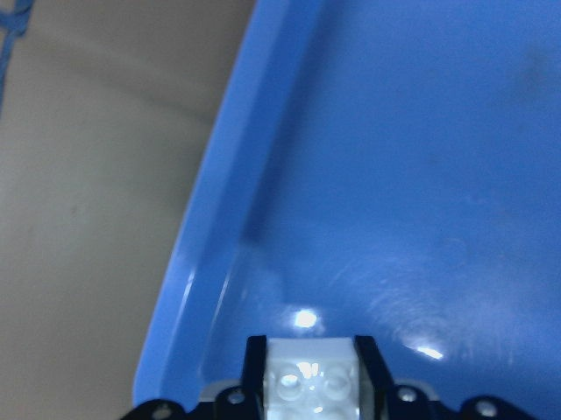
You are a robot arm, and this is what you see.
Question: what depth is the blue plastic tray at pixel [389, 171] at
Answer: It's roughly 18.3 cm from the lens.

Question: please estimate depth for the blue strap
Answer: The camera is 18.1 cm from the blue strap.

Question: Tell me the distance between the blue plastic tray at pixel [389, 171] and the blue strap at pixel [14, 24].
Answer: Around 18.1 cm, point to point.

